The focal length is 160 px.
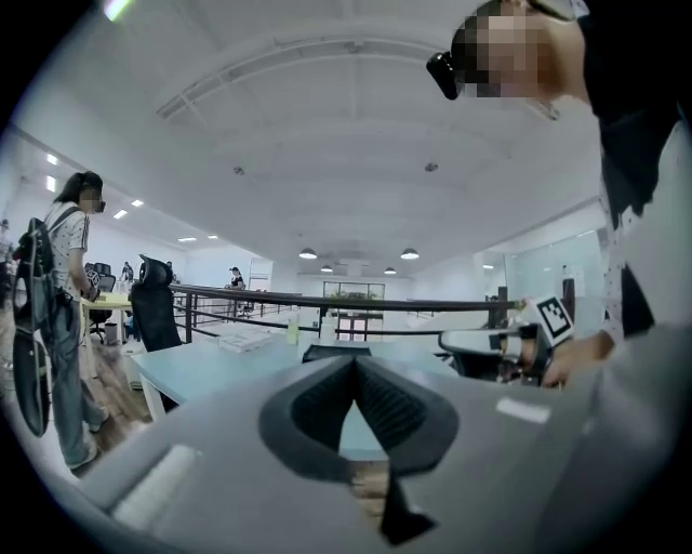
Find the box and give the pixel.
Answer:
(336, 352)

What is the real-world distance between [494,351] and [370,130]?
3.121m

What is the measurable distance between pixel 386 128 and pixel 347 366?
313.6cm

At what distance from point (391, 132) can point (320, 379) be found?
125.20 inches

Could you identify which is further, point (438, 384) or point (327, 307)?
point (327, 307)

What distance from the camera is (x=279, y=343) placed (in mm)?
849

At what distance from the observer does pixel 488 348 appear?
5.93 inches

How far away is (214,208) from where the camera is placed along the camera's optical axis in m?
2.590

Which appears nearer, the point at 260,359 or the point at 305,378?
the point at 305,378

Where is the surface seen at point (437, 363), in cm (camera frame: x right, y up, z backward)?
(41.3, -40.6, -66.0)

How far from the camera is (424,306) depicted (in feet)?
3.709

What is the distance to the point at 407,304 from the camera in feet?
3.759

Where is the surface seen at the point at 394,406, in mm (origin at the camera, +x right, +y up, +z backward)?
(23, -68, -71)

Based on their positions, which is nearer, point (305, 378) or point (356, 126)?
point (305, 378)

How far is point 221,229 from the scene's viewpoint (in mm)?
2964

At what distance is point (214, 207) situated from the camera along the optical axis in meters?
2.575

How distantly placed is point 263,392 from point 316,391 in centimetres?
2.6

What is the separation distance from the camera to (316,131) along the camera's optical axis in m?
2.133
